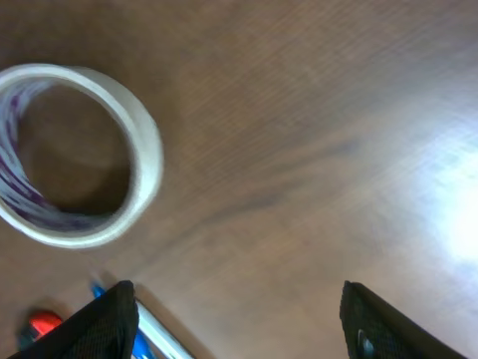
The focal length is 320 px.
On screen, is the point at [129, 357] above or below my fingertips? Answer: below
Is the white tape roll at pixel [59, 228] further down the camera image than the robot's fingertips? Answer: no
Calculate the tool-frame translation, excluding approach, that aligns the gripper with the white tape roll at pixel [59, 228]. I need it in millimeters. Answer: 99 mm left, 26 mm down
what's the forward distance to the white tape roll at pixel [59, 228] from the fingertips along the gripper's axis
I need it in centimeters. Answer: 7 cm
